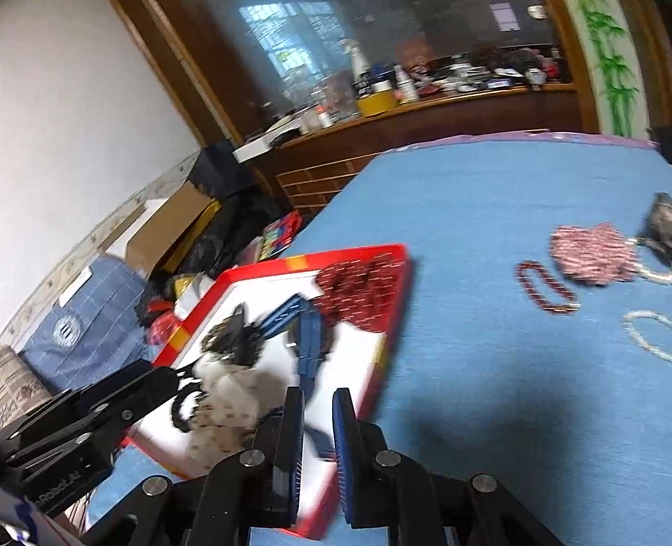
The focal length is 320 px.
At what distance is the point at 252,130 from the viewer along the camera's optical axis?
4.022 feet

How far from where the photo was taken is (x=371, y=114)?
2.587ft

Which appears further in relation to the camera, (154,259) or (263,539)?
(154,259)

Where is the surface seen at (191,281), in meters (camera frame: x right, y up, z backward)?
(-0.433, -0.018, -0.878)

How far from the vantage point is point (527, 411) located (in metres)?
0.159

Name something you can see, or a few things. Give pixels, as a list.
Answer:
- dark red bead bracelet (546, 287)
- pink patterned scrunchie (592, 254)
- pearl bracelet (661, 272)
- white bead bracelet (661, 336)

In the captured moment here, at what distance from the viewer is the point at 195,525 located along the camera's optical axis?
0.150ft

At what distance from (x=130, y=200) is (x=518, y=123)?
1.580 metres

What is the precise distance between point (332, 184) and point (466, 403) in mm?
967

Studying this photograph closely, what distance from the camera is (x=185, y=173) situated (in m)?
1.500

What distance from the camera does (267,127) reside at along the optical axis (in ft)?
3.963

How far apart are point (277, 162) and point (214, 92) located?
43.2cm

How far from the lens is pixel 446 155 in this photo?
0.547 m

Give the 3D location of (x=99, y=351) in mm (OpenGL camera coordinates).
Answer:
(-894, -268, -919)

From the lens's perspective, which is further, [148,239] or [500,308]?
[148,239]

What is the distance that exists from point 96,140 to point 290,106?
3.068 ft

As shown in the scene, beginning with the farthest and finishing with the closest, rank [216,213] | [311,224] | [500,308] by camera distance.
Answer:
1. [216,213]
2. [311,224]
3. [500,308]

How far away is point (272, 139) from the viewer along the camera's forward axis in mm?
1041
